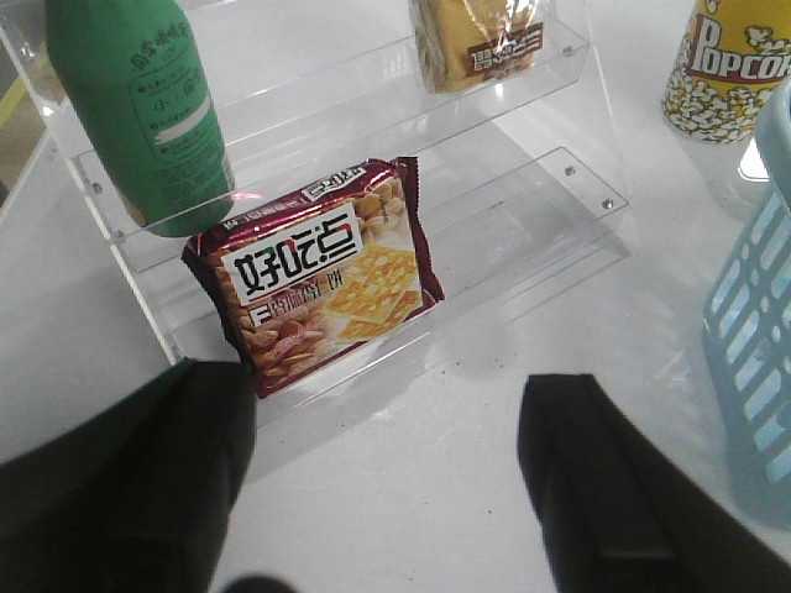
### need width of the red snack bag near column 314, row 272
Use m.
That'd be about 0.132 m.

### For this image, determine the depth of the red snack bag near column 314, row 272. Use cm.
Approximately 35.4 cm.

